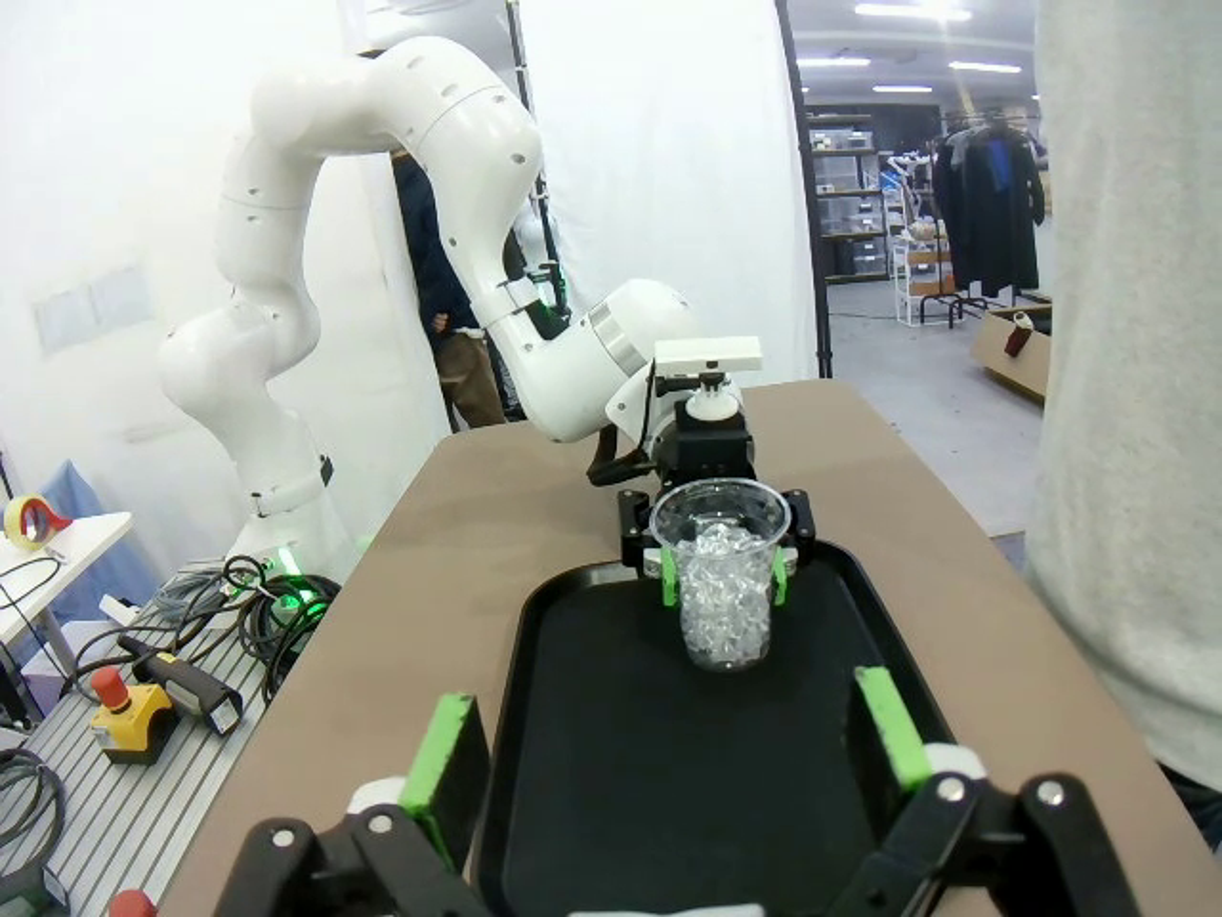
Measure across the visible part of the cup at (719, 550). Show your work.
Actual size: about 12.2 cm
Endpoints: (719, 478), (719, 669)
Size in pixels = 669 - 478 = 191 px
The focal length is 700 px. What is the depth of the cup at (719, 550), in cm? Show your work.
Depth = focal length * actual size / size in pixels = 700 * 12.2 / 191 = 44.7 cm
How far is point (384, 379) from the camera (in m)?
1.895
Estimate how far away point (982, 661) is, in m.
0.369
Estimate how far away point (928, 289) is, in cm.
427.0
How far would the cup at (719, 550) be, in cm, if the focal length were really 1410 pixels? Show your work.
Depth = focal length * actual size / size in pixels = 1410 * 12.2 / 191 = 90.1 cm
